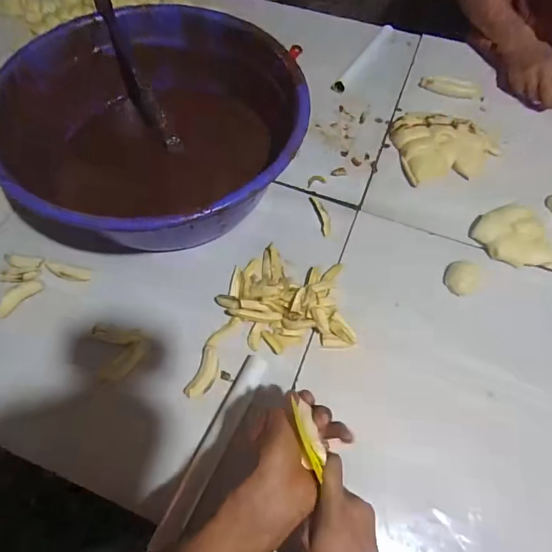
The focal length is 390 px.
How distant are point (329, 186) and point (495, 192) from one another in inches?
10.47

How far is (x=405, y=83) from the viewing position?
76.5 centimetres

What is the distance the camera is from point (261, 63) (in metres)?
0.624

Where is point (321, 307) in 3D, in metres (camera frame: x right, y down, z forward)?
(0.061, 0.042, 0.524)

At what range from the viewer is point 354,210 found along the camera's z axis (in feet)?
2.086

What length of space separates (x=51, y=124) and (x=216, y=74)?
0.270 meters

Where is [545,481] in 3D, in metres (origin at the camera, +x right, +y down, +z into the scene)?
(0.359, 0.274, 0.525)

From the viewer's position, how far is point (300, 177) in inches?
25.72

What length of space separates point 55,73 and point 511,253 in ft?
2.405

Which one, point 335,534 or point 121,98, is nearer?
point 335,534

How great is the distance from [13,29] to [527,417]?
124.4cm

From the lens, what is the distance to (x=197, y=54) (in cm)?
63.9

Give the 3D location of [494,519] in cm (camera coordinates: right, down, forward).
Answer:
(31.2, 34.8, 56.2)

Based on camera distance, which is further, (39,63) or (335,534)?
(39,63)

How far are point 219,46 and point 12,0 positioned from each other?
0.601m

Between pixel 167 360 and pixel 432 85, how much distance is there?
0.729 metres

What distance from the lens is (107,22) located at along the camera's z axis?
0.618 metres

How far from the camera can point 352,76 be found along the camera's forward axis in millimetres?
770

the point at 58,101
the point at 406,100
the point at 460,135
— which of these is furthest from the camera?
the point at 406,100

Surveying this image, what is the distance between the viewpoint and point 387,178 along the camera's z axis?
0.671 metres

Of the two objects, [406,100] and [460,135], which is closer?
[460,135]

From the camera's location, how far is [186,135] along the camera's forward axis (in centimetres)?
69.4

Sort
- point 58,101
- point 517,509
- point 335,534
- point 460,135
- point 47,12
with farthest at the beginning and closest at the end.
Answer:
point 47,12, point 460,135, point 58,101, point 517,509, point 335,534
